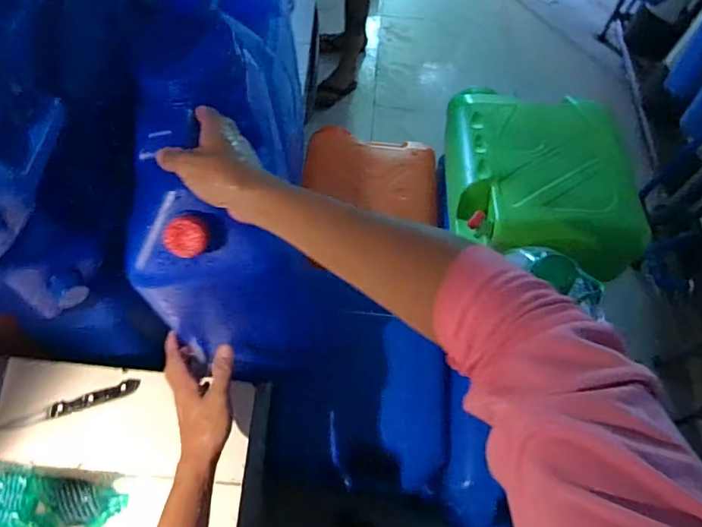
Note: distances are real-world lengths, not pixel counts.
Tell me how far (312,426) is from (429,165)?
0.695 m

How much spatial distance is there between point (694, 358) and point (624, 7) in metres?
1.608

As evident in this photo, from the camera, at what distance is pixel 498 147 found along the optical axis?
3.279 ft

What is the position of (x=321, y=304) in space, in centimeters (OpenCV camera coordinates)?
(-5.3, 7.1, 85.7)

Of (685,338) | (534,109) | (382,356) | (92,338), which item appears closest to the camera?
(92,338)

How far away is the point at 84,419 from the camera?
0.630 metres

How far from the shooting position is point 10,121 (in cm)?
47.7

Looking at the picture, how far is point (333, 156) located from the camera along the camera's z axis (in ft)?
4.215

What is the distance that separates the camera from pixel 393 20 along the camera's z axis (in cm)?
230.2

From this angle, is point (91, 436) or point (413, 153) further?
point (413, 153)

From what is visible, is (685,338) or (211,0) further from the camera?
(685,338)

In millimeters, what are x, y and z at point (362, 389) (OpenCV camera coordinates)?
(19, 232, 909)

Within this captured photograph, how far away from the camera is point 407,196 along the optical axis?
1.169 m

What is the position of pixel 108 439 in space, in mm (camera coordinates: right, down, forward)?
(-324, 235, 629)

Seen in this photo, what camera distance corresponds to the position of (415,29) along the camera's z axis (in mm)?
2288

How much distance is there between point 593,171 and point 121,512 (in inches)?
43.32

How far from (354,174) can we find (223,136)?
845mm

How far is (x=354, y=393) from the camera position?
90.7 cm

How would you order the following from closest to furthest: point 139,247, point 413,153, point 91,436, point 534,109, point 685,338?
point 139,247 → point 91,436 → point 534,109 → point 413,153 → point 685,338

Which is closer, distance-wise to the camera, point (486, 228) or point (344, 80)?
point (486, 228)

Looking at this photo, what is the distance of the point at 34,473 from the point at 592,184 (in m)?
1.181

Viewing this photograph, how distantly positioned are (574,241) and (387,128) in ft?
4.119

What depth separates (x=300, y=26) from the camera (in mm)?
1245
